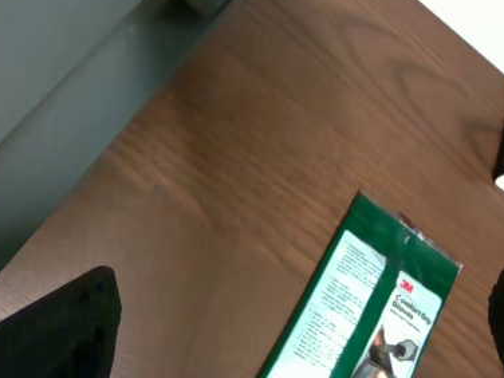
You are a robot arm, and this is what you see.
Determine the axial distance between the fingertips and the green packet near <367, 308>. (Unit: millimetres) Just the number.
221

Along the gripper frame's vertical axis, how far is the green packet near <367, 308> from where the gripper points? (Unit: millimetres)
248 down

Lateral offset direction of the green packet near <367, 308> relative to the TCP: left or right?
right

